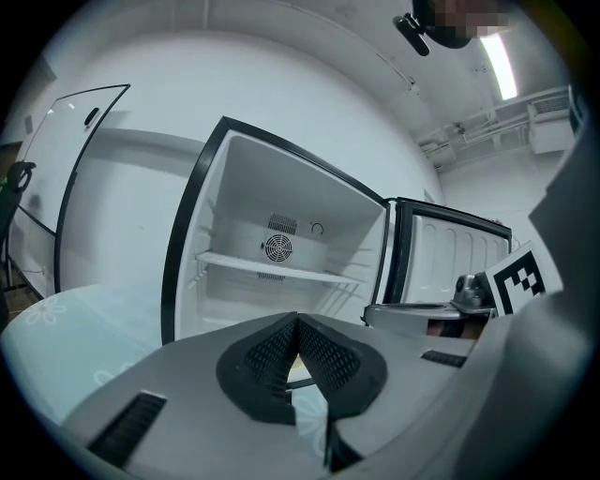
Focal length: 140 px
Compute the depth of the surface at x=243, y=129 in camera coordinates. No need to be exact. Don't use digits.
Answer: Eighteen centimetres.
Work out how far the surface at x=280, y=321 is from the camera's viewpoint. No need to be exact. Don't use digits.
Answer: Nine centimetres.
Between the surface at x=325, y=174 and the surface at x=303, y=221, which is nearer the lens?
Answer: The surface at x=325, y=174.
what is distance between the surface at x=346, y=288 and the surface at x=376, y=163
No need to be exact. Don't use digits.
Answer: One hundred two centimetres.
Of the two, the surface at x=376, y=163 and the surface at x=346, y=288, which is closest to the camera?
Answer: The surface at x=346, y=288.
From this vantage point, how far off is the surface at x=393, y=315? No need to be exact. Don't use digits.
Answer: Twelve centimetres.
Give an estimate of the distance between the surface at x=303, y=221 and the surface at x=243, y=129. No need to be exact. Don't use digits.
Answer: Thirty-one centimetres.
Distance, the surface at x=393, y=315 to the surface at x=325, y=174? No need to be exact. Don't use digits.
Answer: Twenty-four centimetres.
